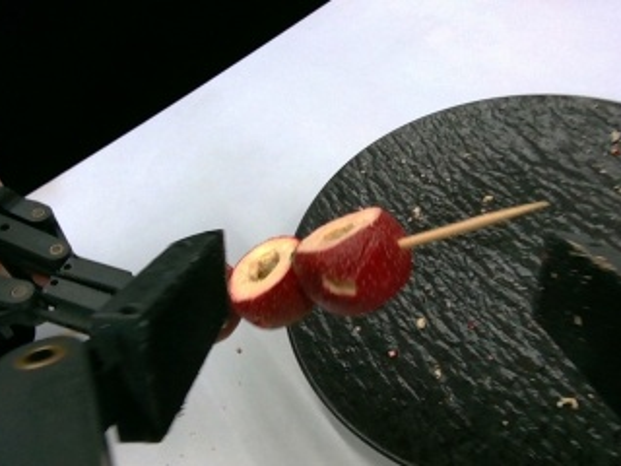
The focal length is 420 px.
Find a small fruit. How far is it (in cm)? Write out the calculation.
Position in the image: (352, 263)
Endpoints: (337, 220), (373, 309)
Apparent size = √((373 − 337)² + (309 − 220)²) = 96 px
True size ≈ 2.2 cm
Distance from the camera = focal length × true size ÷ apparent size = 420 × 2.2 ÷ 96 = 9.6 cm
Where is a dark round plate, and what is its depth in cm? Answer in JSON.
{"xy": [449, 402], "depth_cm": 15.8}
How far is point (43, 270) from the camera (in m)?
0.173
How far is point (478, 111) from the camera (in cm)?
25.3
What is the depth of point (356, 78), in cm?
38.2
